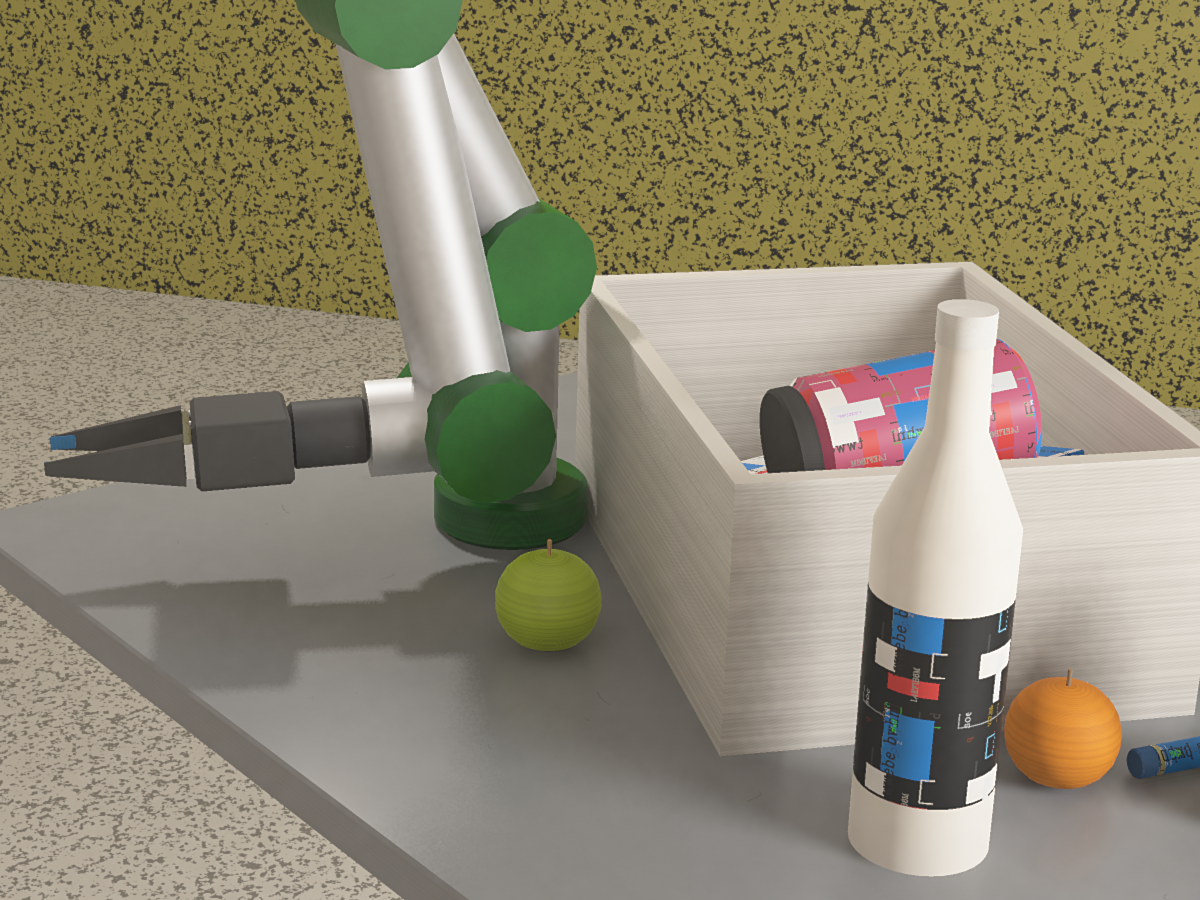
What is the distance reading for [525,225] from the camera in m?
1.44

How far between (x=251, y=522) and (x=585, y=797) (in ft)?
1.46

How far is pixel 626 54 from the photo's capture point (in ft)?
12.91

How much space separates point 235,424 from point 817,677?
15.99 inches

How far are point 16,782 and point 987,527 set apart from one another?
175.1 cm

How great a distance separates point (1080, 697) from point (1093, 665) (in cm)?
8.5

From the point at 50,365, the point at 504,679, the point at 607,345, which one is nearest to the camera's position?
the point at 504,679

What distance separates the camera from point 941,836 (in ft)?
3.71

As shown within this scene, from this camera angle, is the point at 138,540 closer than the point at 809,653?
No

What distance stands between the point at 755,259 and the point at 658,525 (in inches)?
105.46

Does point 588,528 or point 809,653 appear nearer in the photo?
point 809,653

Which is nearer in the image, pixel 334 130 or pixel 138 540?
pixel 138 540

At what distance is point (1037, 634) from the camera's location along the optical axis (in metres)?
1.27

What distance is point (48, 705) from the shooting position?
2.73 metres

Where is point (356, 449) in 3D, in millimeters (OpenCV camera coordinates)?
(-160, 0, 1421)

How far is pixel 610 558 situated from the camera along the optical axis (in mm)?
1508

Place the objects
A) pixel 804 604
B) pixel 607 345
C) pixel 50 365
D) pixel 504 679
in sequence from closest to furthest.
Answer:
pixel 804 604 → pixel 504 679 → pixel 607 345 → pixel 50 365

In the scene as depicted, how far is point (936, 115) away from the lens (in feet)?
12.56

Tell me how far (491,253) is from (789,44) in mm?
2519

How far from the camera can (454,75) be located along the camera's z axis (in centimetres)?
139.9

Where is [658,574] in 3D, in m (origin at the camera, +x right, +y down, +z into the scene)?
(0.037, 0.079, 1.375)

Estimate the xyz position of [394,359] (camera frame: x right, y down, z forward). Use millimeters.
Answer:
(-381, -168, 4014)

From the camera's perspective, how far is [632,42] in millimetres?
3923
